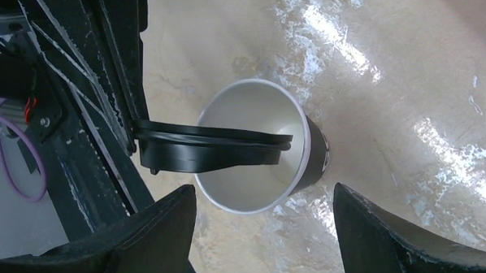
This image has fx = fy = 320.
**How far is the cup near x=255, y=105 in front of your fingers, counting only the direction they point? Give it in millimeters.**
102 millimetres

**Give the horizontal offset in the image from the fingertips to the cup near x=255, y=105. Give it in millimeters.**
7 millimetres to the left

